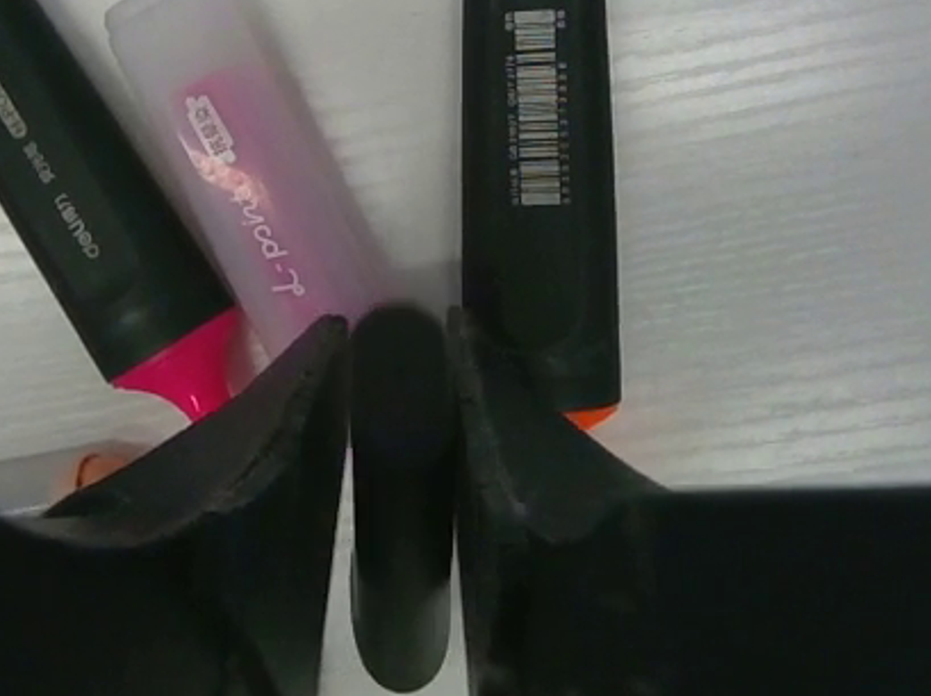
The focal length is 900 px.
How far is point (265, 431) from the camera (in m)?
0.096
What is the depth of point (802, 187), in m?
0.160
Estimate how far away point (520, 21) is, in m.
0.149
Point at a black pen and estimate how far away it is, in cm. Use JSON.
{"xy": [404, 553], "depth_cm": 13.2}
